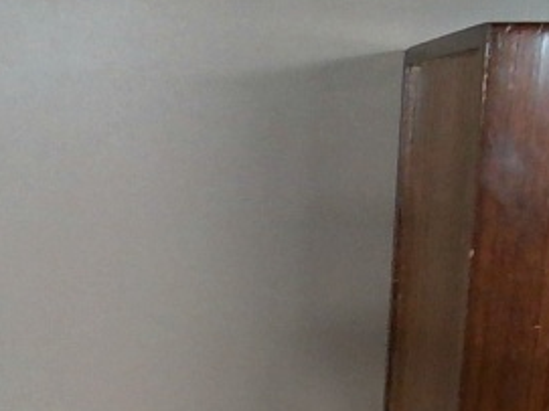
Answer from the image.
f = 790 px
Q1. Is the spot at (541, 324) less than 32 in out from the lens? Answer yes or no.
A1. Yes

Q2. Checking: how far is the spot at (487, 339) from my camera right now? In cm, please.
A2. 41.7 cm

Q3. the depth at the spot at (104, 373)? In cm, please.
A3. 63.0 cm

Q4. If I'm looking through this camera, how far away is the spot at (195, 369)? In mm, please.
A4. 631 mm

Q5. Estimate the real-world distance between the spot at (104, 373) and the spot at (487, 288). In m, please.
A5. 0.343 m

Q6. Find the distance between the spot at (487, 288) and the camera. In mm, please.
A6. 414 mm

